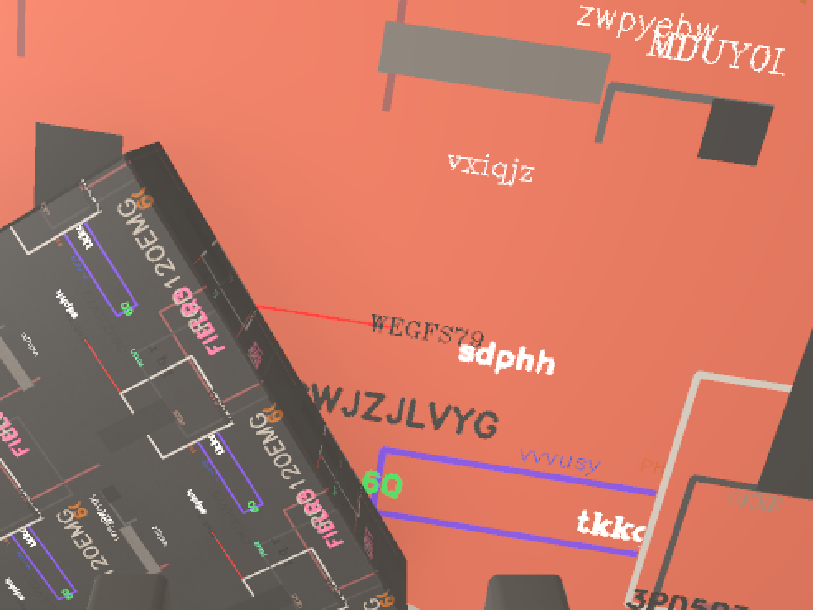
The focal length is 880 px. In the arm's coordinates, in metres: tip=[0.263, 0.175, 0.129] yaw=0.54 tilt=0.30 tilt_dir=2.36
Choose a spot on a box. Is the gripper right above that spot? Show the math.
Box: at (114, 440)
Spot straight below the gripper: (356, 376)
Error right in the image ≈ -0.054 m
Error up in the image ≈ -0.006 m
Image right, in the arm's axes = (cos(yaw), sin(yaw)) = (cos(0.54), sin(0.54)) = (0.858, 0.514)
Image up, in the arm's axes = (-sin(yaw), cos(yaw)) = (-0.514, 0.858)
Move = error right * image right + error up * image up = -0.054 * (0.858, 0.514) + (-0.006) * (-0.514, 0.858) = (-0.043, -0.033) m
Goal = tip + move = (0.263, 0.175) + (-0.043, -0.033) = (0.220, 0.142) m
Length of the move = sqrt((-0.043)^2 + (-0.033)^2) = 0.054 m
Lined up (within 0.02 m)? 0.054 >= 0.02, so no
